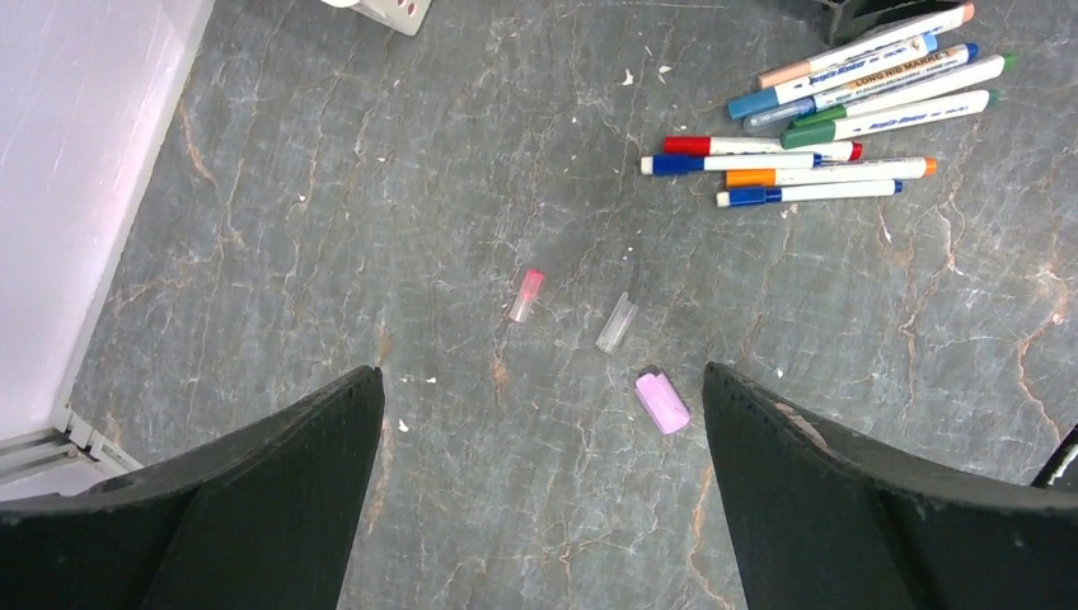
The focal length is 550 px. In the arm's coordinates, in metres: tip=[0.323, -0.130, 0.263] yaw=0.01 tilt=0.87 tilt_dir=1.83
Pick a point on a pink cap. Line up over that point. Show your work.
Pink cap: at (664, 406)
Where the gripper would land: (643, 315)
Gap right in the image ~ 0.016 m
Gap up in the image ~ -0.060 m
Image right, in the arm's axes = (cos(yaw), sin(yaw)) = (cos(0.01), sin(0.01)) = (1.000, 0.010)
Image up, in the arm's axes = (-sin(yaw), cos(yaw)) = (-0.010, 1.000)
Move = gap right * image right + gap up * image up = 0.016 * (1.000, 0.010) + (-0.060) * (-0.010, 1.000) = (0.017, -0.060) m
Target = tip + move = (0.323, -0.130) + (0.017, -0.060) = (0.340, -0.190) m
Length of the move = sqrt(0.017**2 + (-0.060)**2) = 0.062 m
Already lined up (within 0.02 m)? 0.062 >= 0.02, so no
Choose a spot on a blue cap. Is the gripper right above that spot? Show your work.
Blue cap: at (762, 101)
Where the gripper would land: (643, 315)
Gap right in the image ~ 0.076 m
Gap up in the image ~ 0.140 m
Image right, in the arm's axes = (cos(yaw), sin(yaw)) = (cos(0.01), sin(0.01)) = (1.000, 0.010)
Image up, in the arm's axes = (-sin(yaw), cos(yaw)) = (-0.010, 1.000)
Move = gap right * image right + gap up * image up = 0.076 * (1.000, 0.010) + 0.140 * (-0.010, 1.000) = (0.075, 0.141) m
Target = tip + move = (0.323, -0.130) + (0.075, 0.141) = (0.398, 0.011) m
Length of the move = sqrt(0.075**2 + 0.141**2) = 0.160 m
Lined up (within 0.02 m)? 0.160 >= 0.02, so no
